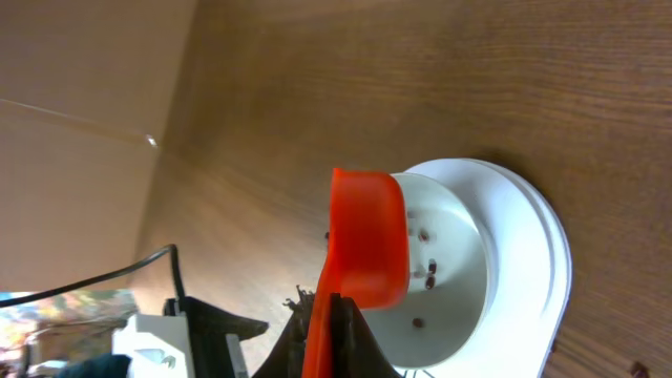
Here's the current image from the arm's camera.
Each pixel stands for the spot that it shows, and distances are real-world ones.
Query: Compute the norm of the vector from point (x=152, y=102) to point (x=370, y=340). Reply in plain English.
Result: 933 millimetres
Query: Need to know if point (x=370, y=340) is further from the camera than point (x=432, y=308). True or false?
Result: false
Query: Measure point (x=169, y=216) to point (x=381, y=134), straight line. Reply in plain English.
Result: I'd say 585 millimetres.
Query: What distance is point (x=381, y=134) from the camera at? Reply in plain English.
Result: Approximately 351 millimetres.
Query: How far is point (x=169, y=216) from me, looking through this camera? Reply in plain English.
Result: I'd estimate 750 millimetres.
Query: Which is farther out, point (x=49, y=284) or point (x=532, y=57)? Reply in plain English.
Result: That's point (x=49, y=284).
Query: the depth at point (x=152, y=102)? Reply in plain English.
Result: The camera is 843 millimetres from point (x=152, y=102).
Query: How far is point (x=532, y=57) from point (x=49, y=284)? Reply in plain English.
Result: About 1046 millimetres, straight-line.
